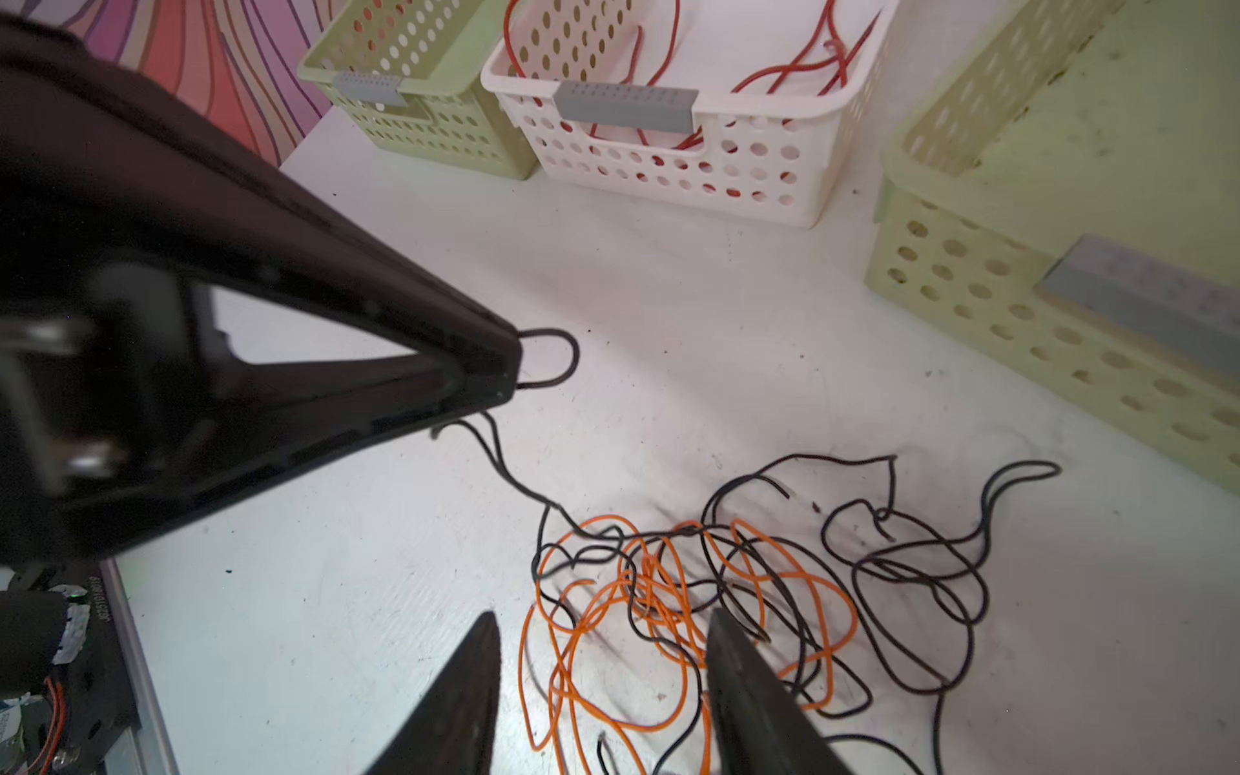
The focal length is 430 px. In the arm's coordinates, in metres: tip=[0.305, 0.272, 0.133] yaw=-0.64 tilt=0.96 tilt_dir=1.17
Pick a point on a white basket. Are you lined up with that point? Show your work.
White basket: at (764, 168)
Spot straight below the gripper: (675, 620)
Error right in the image ≈ 0.069 m
Error up in the image ≈ 0.191 m
Image right, in the arm's axes = (cos(yaw), sin(yaw)) = (cos(-0.64), sin(-0.64)) = (0.802, -0.597)
Image up, in the arm's axes = (-sin(yaw), cos(yaw)) = (0.597, 0.802)
Move = error right × image right + error up × image up = 0.069 × (0.802, -0.597) + 0.191 × (0.597, 0.802) = (0.169, 0.112) m
Goal = tip + move = (0.305, 0.272) + (0.169, 0.112) = (0.474, 0.384) m
Distance to move = √(0.169² + 0.112²) = 0.203 m
Lined up (within 0.02 m)? 0.203 ≥ 0.02, so no
